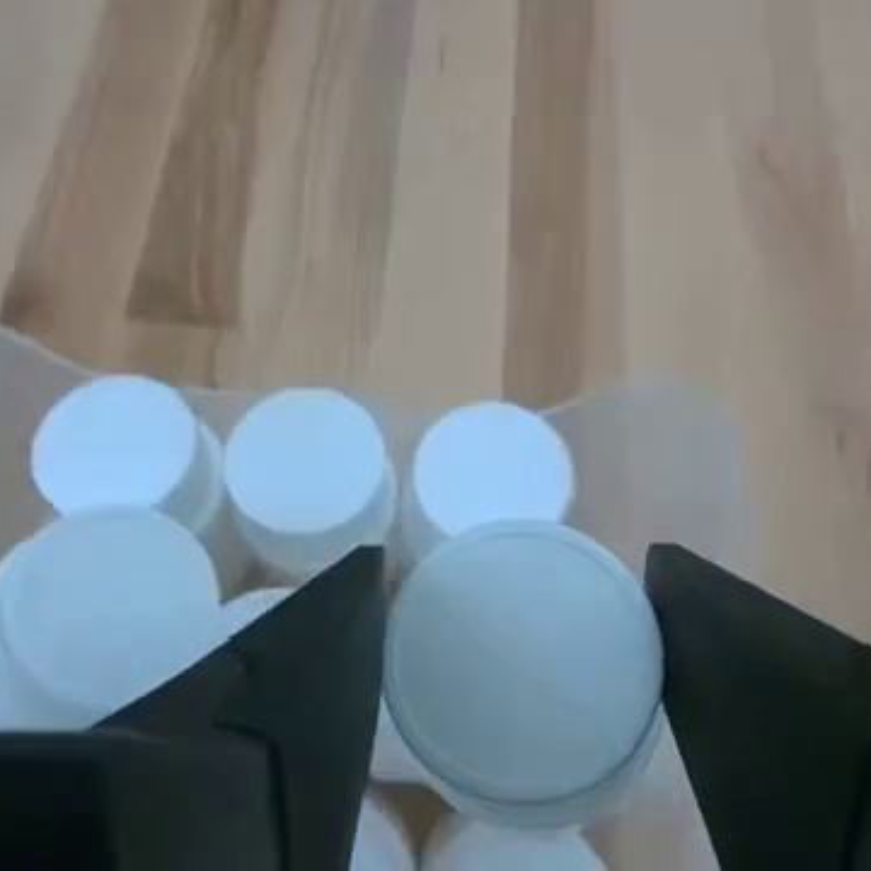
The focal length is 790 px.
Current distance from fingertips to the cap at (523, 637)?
Close to 1.4 cm.
